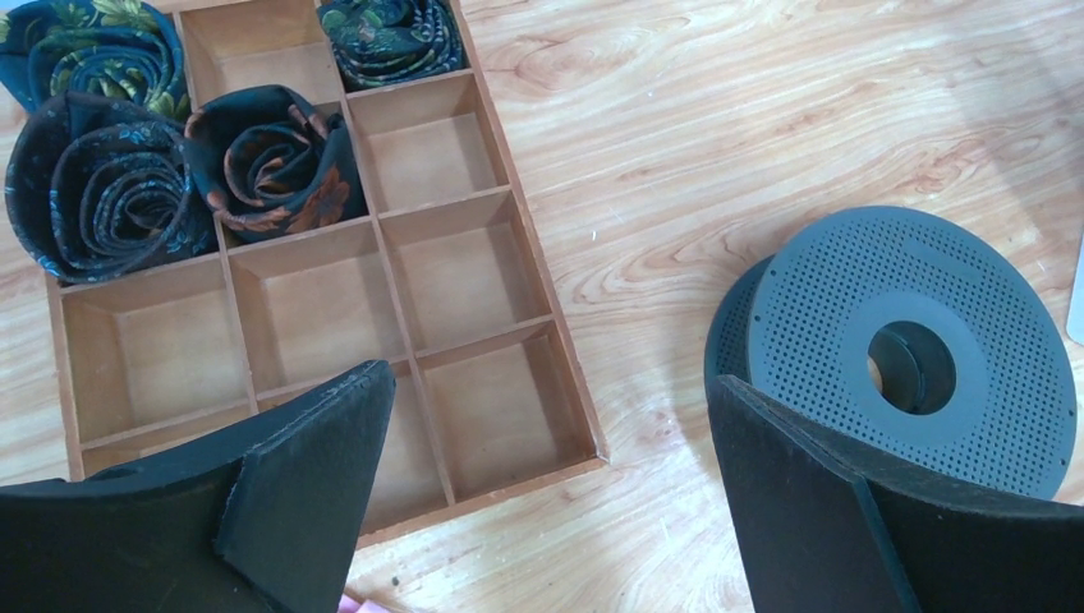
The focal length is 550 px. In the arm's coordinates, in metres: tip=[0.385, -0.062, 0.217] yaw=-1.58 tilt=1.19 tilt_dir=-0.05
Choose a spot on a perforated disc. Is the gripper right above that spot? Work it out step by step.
Perforated disc: at (886, 286)
Spot straight below the gripper: (524, 442)
Offset right in the picture ≈ 0.210 m
Offset up in the picture ≈ 0.090 m
Picture right, in the arm's axes = (cos(yaw), sin(yaw)) = (cos(-1.58), sin(-1.58)) = (-0.009, -1.000)
Picture up, in the arm's axes = (-sin(yaw), cos(yaw)) = (1.000, -0.009)
Move = offset right × picture right + offset up × picture up = 0.210 × (-0.009, -1.000) + 0.090 × (1.000, -0.009) = (0.088, -0.211) m
Target = tip + move = (0.385, -0.062) + (0.088, -0.211) = (0.473, -0.273) m
Length of the move = √(0.088² + (-0.211)²) = 0.229 m
Lined up (within 0.02 m)? 0.229 ≥ 0.02, so no
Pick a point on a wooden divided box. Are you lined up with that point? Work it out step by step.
Wooden divided box: at (480, 420)
Spot straight below the gripper: (524, 442)
Offset right in the picture ≈ -0.028 m
Offset up in the picture ≈ 0.013 m
Picture right, in the arm's axes = (cos(yaw), sin(yaw)) = (cos(-1.58), sin(-1.58)) = (-0.009, -1.000)
Picture up, in the arm's axes = (-sin(yaw), cos(yaw)) = (1.000, -0.009)
Move = offset right × picture right + offset up × picture up = -0.028 × (-0.009, -1.000) + 0.013 × (1.000, -0.009) = (0.013, 0.028) m
Target = tip + move = (0.385, -0.062) + (0.013, 0.028) = (0.398, -0.034) m
Length of the move = √(0.013² + 0.028²) = 0.031 m
Lined up (within 0.02 m)? 0.031 ≥ 0.02, so no
